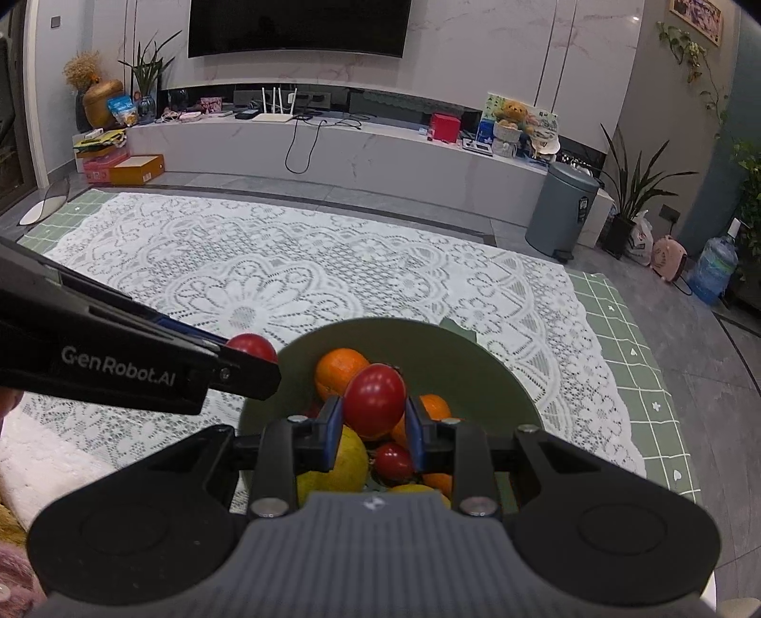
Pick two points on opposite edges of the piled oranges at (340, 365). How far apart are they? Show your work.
Actual size: about 4.1 cm
Edge pixels: (317, 391), (355, 350)
Apparent size = sqrt((355 - 317)^2 + (391 - 350)^2) = 56 px
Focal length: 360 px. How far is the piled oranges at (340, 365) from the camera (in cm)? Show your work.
Distance from the camera = focal length * actual size / apparent size = 360 * 4.1 / 56 = 26.4 cm
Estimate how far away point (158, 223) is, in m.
0.51
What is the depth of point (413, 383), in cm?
29.8
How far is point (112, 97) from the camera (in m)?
1.49
